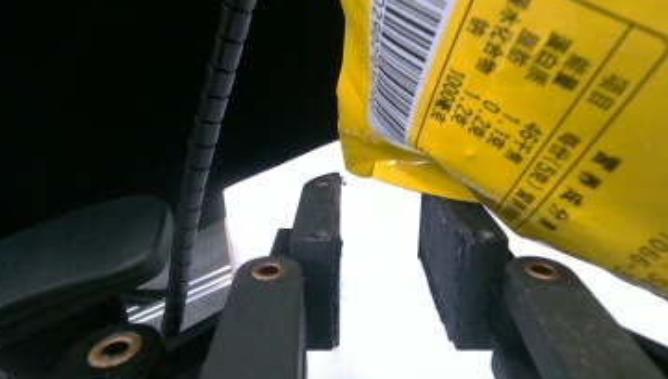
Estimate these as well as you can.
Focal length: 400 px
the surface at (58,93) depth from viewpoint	398mm
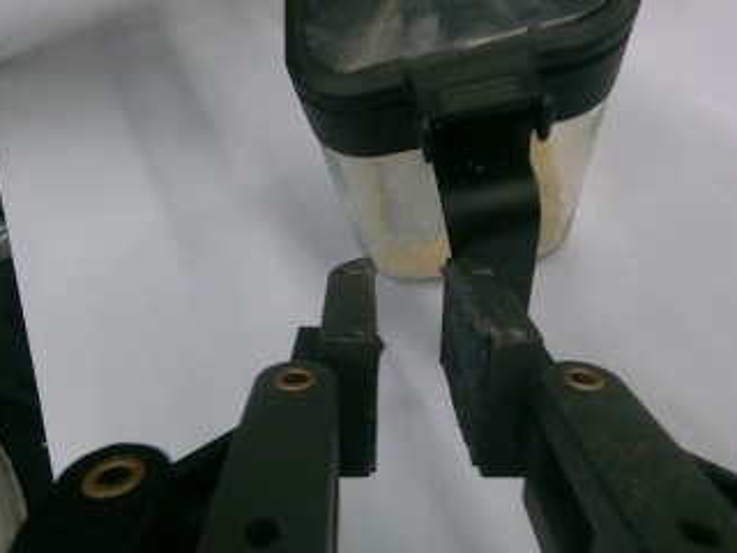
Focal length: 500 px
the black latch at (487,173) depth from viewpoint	99mm
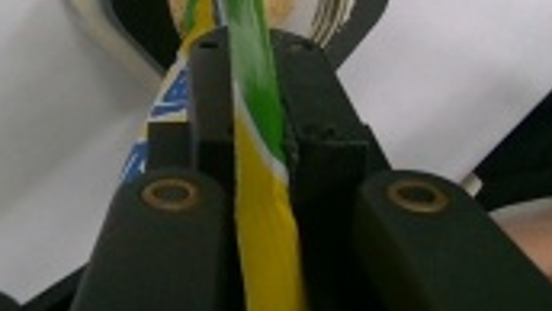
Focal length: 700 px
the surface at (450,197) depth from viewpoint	79mm
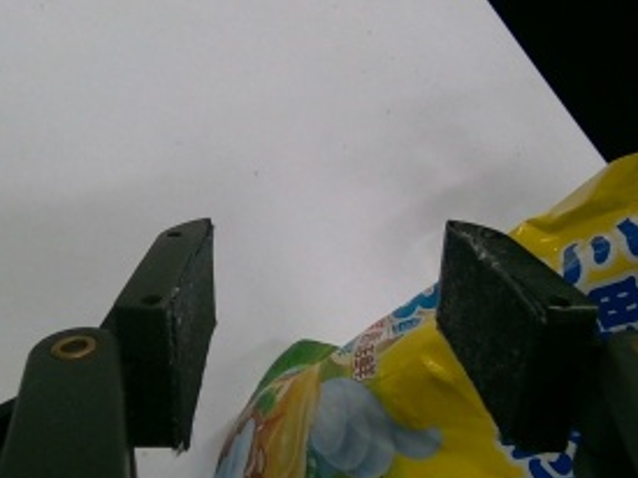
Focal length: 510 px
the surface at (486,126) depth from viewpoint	464mm
